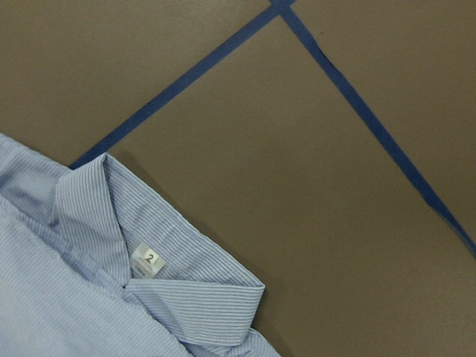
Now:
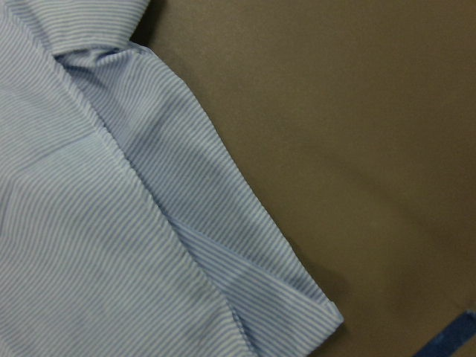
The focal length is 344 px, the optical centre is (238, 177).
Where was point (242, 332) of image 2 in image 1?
out of view
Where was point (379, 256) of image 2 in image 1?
out of view
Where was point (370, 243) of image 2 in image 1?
out of view
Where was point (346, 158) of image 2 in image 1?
out of view
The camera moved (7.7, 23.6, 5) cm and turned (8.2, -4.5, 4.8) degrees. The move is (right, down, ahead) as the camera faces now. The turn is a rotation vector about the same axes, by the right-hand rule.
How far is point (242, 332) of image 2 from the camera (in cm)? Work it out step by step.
In image 1: out of view, so can't triangulate
Estimated depth ~ 16.2 cm
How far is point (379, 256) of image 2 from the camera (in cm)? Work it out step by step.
In image 1: out of view, so can't triangulate
Estimated depth ~ 16.4 cm
